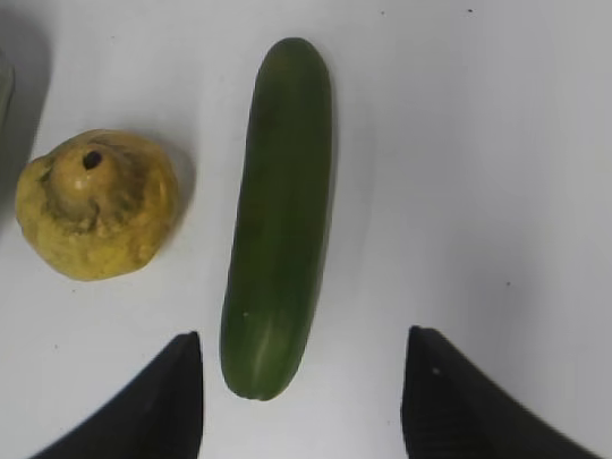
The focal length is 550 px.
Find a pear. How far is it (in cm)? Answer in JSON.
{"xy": [94, 204], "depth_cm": 22.4}
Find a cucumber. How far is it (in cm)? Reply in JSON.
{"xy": [279, 215], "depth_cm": 25.1}
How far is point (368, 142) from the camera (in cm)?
29.3
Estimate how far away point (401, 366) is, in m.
0.28
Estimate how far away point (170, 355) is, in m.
0.10
